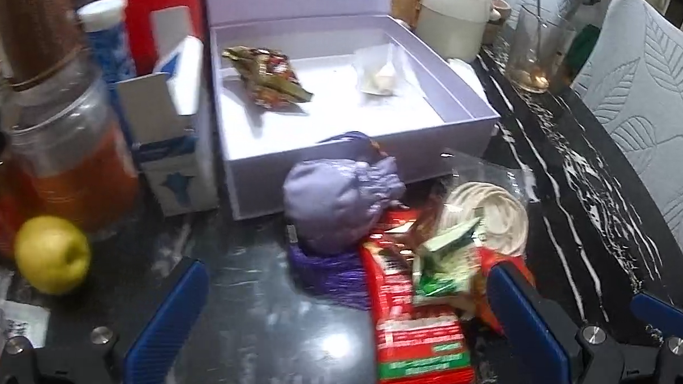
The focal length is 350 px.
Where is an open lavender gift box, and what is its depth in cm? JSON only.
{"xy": [346, 119], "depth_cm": 33.5}
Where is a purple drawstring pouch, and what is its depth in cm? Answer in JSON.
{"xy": [340, 201], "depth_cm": 21.0}
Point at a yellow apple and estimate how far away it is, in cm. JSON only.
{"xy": [53, 254], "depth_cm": 15.1}
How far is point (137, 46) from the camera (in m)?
0.239
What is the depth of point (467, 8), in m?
0.379
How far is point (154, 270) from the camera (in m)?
0.202
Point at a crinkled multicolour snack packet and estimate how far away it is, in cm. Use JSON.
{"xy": [267, 76], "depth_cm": 30.8}
